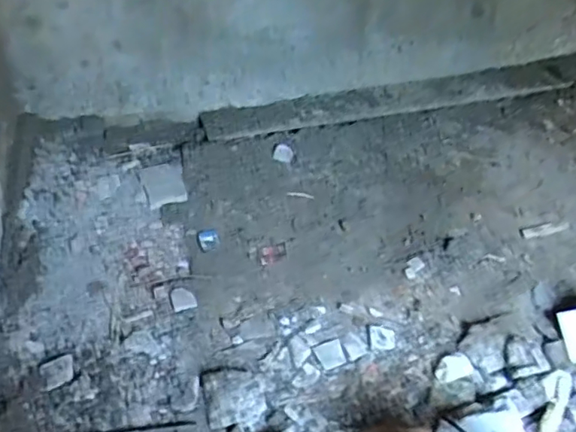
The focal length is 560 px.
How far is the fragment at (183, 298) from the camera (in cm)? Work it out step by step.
Opposite edges: (170, 302), (194, 296)
Actual size ~ 8.1 cm
Size in the image = sqrt((194 - 170)**2 + (302 - 296)**2) = 25 px
Depth = focal length * actual size / size in the image = 560 * 8.1 / 25 = 181.4 cm
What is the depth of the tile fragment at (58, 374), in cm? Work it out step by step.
Opposite edges: (39, 373), (73, 358)
Actual size ~ 10.7 cm
Size in the image = sqrt((73 - 39)**2 + (373 - 358)**2) = 37 px
Depth = focal length * actual size / size in the image = 560 * 10.7 / 37 = 161.9 cm
